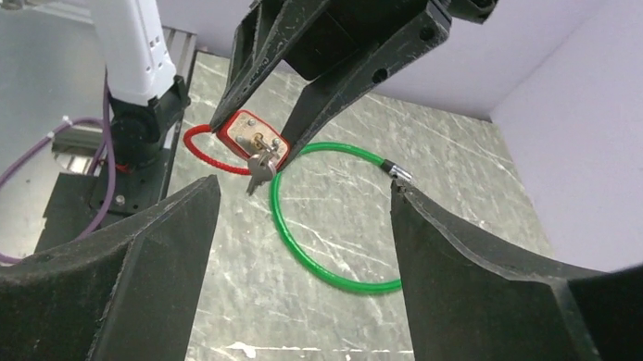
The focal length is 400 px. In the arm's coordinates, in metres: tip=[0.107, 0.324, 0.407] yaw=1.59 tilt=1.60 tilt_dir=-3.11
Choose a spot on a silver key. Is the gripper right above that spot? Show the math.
Silver key: at (262, 168)
Where the gripper would land: below the image
Gap right in the image ≈ -0.009 m
Gap up in the image ≈ 0.033 m
Image right, in the arm's axes = (cos(yaw), sin(yaw)) = (cos(1.59), sin(1.59)) = (-0.019, 1.000)
Image up, in the arm's axes = (-sin(yaw), cos(yaw)) = (-1.000, -0.019)
Move = gap right × image right + gap up × image up = -0.009 × (-0.019, 1.000) + 0.033 × (-1.000, -0.019) = (-0.033, -0.010) m
Target = tip + move = (0.107, 0.324) + (-0.033, -0.010) = (0.074, 0.314) m
Length of the move = √((-0.033)² + (-0.010)²) = 0.034 m
Lined up (within 0.02 m)? 0.034 ≥ 0.02, so no
